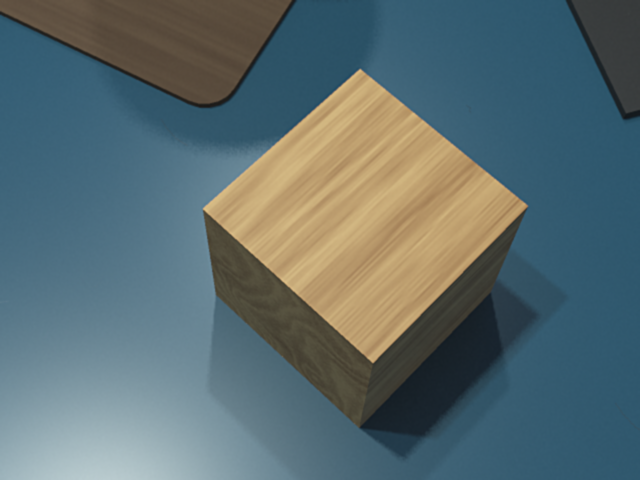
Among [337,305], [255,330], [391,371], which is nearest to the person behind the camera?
[337,305]

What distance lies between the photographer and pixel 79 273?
1.089 ft

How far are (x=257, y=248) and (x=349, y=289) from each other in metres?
0.02

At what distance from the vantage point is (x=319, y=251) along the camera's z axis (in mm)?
275

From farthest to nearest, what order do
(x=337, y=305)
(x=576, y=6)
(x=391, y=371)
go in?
(x=576, y=6) → (x=391, y=371) → (x=337, y=305)

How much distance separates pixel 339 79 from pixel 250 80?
0.03 m

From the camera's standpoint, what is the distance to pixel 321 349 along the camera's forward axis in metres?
0.29

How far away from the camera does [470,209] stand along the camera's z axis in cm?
28.1

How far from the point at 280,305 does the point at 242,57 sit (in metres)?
0.10

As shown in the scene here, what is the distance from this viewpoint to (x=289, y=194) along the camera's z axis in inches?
11.07

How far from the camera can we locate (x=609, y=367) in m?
0.32

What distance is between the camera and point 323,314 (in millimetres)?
268

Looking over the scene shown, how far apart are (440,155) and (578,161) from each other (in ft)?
0.27

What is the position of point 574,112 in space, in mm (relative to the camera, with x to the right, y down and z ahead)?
(80, -40, 359)

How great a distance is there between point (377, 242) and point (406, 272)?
0.41 inches

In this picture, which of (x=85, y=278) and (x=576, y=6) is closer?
(x=85, y=278)

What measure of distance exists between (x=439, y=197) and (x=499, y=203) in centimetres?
1.5

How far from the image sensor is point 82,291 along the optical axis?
12.97 inches

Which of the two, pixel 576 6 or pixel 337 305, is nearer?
pixel 337 305

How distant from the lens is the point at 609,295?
333 millimetres

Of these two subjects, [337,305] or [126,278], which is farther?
[126,278]

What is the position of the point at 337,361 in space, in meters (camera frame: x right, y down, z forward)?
(0.004, 0.030, 0.285)

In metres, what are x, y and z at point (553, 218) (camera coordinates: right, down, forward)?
(0.070, -0.006, 0.343)
